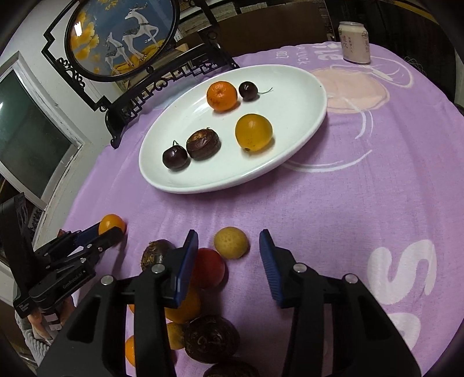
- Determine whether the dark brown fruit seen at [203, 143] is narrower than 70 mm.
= yep
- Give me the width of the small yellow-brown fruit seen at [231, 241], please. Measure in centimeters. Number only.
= 2.5
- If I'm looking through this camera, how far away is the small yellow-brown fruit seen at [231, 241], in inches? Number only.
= 4.8
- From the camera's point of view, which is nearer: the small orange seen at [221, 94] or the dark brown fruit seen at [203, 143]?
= dark brown fruit
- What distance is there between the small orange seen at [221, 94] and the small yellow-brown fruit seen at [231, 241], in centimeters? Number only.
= 19.3
